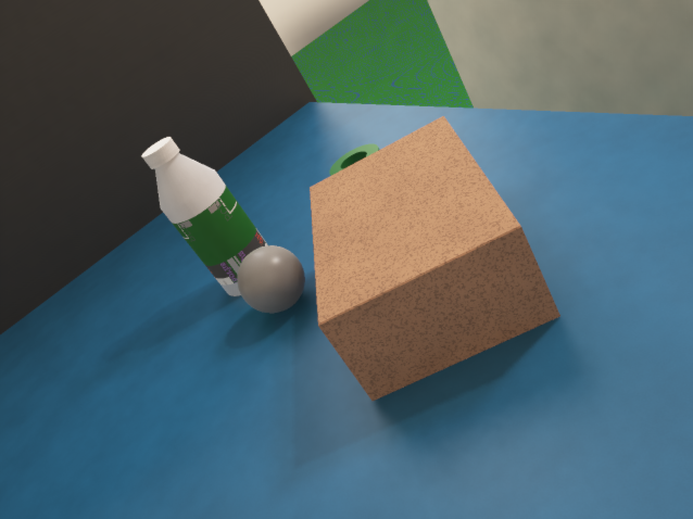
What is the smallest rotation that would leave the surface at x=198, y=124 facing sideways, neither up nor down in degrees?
0
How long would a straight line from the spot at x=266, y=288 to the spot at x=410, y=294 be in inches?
7
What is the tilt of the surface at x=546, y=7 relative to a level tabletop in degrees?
90
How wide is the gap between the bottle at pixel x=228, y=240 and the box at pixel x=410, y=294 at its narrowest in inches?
3
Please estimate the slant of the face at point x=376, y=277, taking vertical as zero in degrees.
90
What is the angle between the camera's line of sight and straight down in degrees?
61
